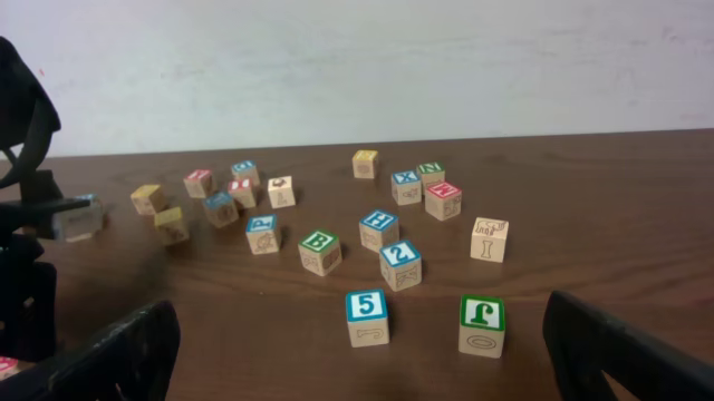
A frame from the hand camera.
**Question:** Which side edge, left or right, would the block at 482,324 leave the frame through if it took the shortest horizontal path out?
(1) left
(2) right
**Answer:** (2)

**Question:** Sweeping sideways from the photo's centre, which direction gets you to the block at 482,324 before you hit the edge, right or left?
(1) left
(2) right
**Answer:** (2)

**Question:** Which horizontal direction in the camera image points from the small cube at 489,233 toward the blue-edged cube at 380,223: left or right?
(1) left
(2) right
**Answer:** (1)

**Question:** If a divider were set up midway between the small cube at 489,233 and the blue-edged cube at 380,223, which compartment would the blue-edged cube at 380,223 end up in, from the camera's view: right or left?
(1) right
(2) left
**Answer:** (2)

